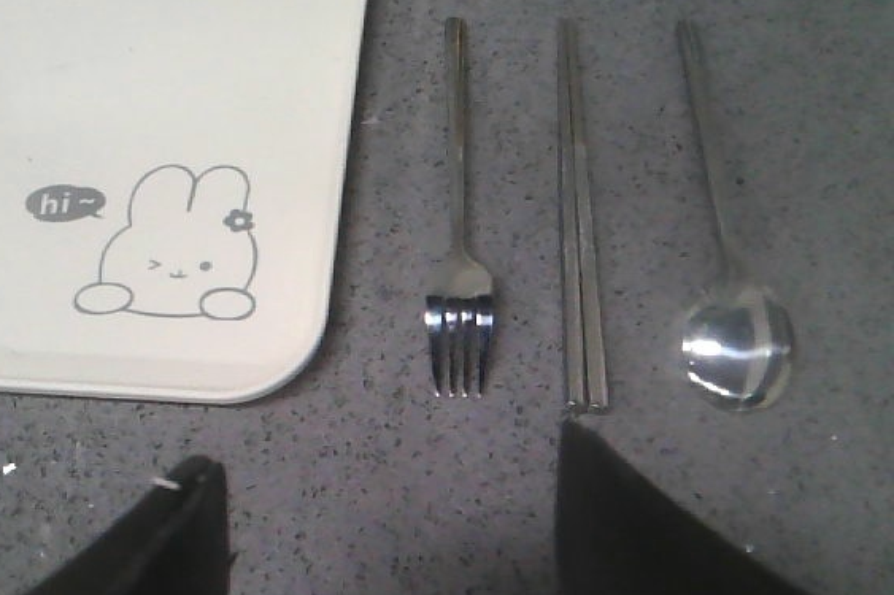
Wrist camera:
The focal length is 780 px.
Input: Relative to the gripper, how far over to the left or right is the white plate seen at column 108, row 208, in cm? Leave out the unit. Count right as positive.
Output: -11
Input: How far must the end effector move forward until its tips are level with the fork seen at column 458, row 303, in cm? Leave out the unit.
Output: 17
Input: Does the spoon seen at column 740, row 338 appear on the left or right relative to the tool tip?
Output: right
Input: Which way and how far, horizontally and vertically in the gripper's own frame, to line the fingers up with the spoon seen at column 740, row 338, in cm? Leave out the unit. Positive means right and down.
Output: +12, +4
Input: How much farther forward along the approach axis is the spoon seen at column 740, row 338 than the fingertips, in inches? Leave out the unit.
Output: 6
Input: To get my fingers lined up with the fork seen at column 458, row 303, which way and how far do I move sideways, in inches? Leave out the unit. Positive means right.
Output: +1
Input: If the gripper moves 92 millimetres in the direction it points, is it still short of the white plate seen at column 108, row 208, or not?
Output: yes
